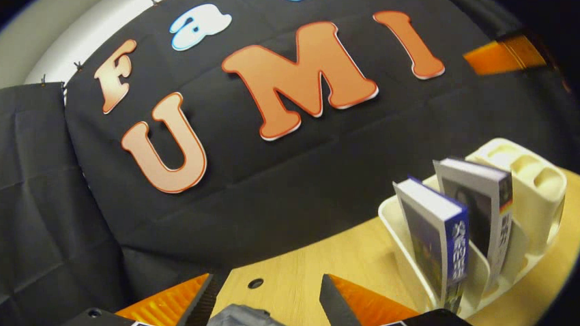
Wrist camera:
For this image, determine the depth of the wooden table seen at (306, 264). 60.8 cm
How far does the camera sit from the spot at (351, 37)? 54.5 cm
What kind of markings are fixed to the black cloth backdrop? Large cut-out letters, some orange and some blue, are fixed to the cloth.
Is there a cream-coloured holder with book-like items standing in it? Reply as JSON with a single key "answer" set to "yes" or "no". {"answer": "yes"}
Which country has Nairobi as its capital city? Nairobi is the capital of Kenya.
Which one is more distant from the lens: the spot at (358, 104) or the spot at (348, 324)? the spot at (358, 104)
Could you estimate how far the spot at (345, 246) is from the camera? 61.5 cm
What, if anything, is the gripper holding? Nothing clearly visible
